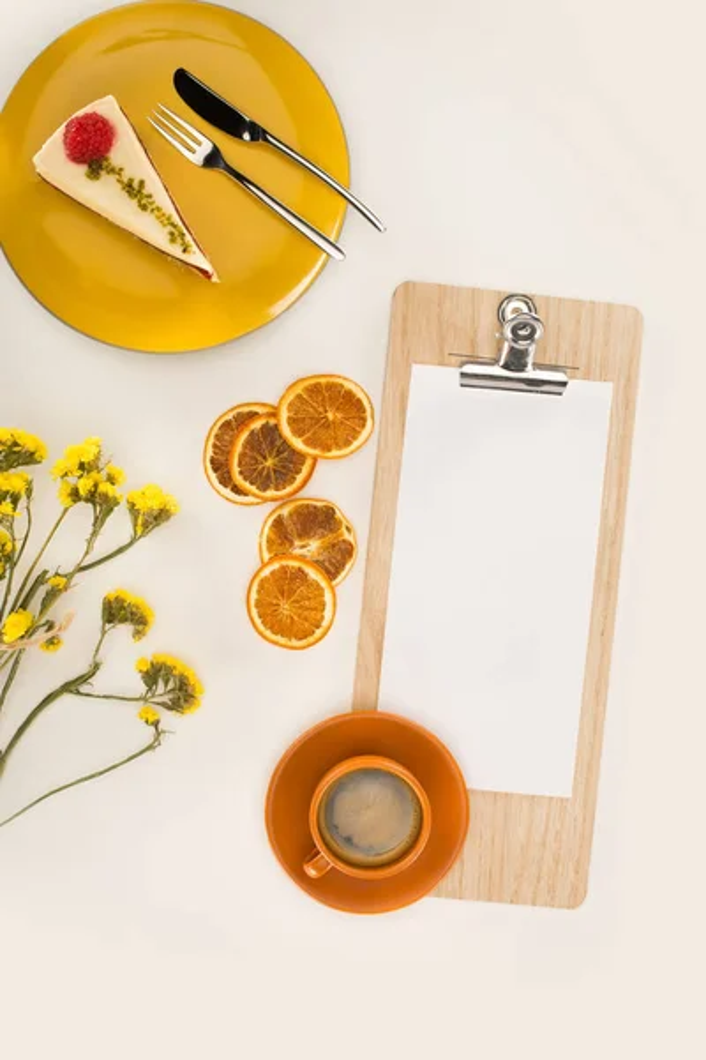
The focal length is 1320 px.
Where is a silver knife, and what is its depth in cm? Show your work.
Pixel: (253, 133)
Edge pixels: (175, 78), (383, 225)
Apparent size = √((383 − 175)² + (225 − 78)²) = 255 px
True size ≈ 15.0 cm
Depth = focal length × true size ÷ apparent size = 1320 × 15.0 ÷ 255 = 77.6 cm
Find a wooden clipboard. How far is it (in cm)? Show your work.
Pixel: (597, 352)
Edge pixels: (502, 294), (528, 903)
Apparent size = √((528 − 502)² + (903 − 294)²) = 610 px
True size ≈ 37.8 cm
Depth = focal length × true size ÷ apparent size = 1320 × 37.8 ÷ 610 = 81.8 cm
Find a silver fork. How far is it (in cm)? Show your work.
Pixel: (216, 161)
Edge pixels: (152, 112), (345, 257)
Apparent size = √((345 − 152)² + (257 − 112)²) = 241 px
True size ≈ 14.3 cm
Depth = focal length × true size ÷ apparent size = 1320 × 14.3 ÷ 241 = 78.3 cm
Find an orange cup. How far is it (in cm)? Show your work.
Pixel: (330, 855)
Edge pixels: (316, 878), (401, 765)
Apparent size = √((401 − 316)² + (878 − 765)²) = 141 px
True size ≈ 8.5 cm
Depth = focal length × true size ÷ apparent size = 1320 × 8.5 ÷ 141 = 79.6 cm
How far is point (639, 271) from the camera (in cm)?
80.9
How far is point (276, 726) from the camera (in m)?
0.824
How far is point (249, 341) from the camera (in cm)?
80.7
